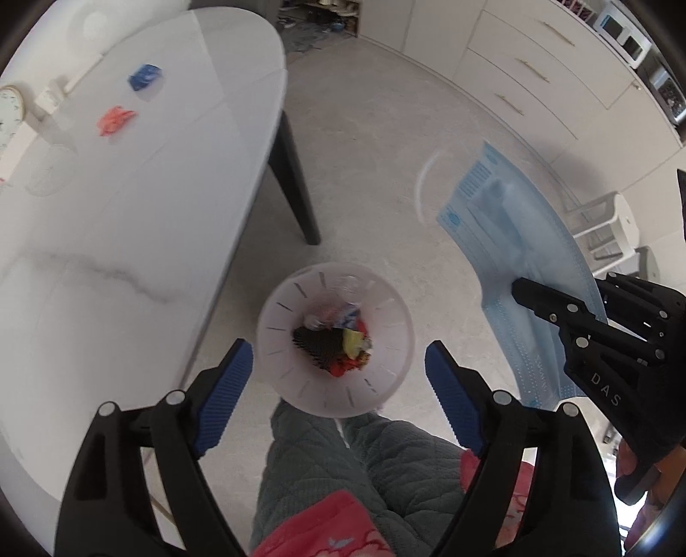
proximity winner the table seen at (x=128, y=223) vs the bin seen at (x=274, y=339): The table.
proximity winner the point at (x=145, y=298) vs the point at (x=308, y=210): The point at (x=145, y=298).
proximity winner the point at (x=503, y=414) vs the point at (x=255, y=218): The point at (x=503, y=414).
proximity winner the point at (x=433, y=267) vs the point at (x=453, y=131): The point at (x=433, y=267).
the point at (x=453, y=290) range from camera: 958 millimeters.
